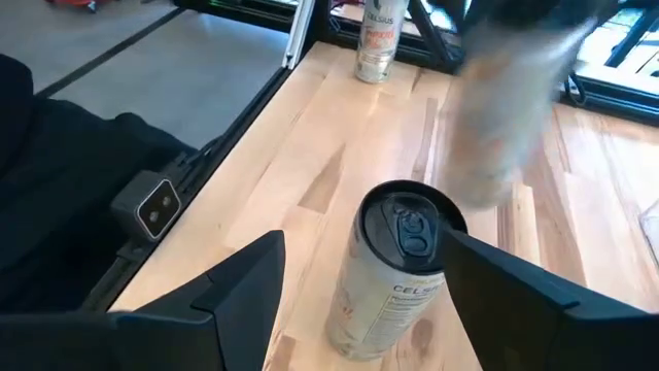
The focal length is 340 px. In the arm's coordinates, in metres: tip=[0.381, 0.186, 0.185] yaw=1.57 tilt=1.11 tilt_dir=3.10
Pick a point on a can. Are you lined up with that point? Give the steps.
Can: at (389, 282)
Spot straight below the gripper: below the picture
Offset right in the picture ~ 0.019 m
Offset up in the picture ~ 0.012 m
Picture right, in the arm's axes = (cos(yaw), sin(yaw)) = (cos(1.57), sin(1.57)) = (0.001, 1.000)
Picture up, in the arm's axes = (-sin(yaw), cos(yaw)) = (-1.000, 0.001)
Move = offset right * picture right + offset up * picture up = 0.019 * (0.001, 1.000) + 0.012 * (-1.000, 0.001) = (-0.012, 0.019) m
New position = tip + move = (0.381, 0.186) + (-0.012, 0.019) = (0.369, 0.205) m
Distance to move = sqrt((-0.012)**2 + 0.019**2) = 0.022 m
Lined up (within 0.02 m)? 0.022 >= 0.02, so no
